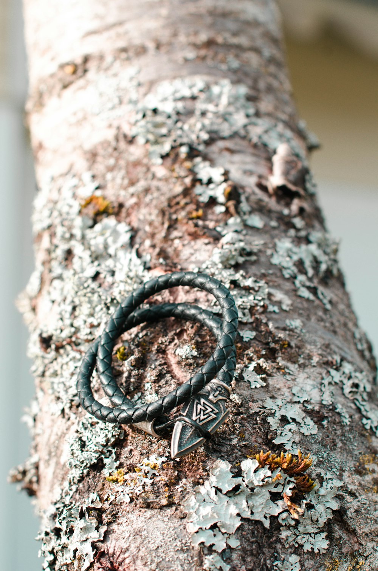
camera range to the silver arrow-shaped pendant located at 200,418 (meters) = 0.26
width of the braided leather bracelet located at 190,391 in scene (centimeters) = 7
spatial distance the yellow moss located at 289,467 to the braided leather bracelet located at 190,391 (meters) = 0.05
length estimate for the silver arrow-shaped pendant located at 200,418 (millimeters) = 37
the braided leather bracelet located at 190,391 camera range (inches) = 11
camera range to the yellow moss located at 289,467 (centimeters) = 27
